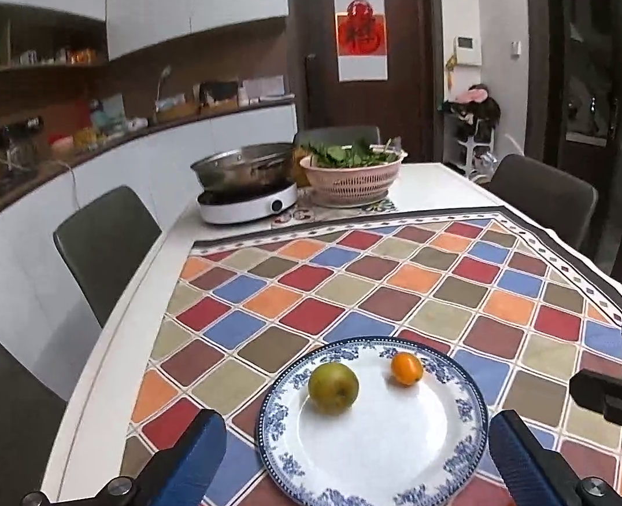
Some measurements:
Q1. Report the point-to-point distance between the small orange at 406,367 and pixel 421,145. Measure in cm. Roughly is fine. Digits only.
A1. 239

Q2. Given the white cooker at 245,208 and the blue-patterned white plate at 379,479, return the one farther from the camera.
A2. white cooker

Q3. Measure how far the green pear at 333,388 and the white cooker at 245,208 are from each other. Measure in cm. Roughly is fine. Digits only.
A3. 55

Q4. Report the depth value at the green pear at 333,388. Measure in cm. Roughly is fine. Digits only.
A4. 30

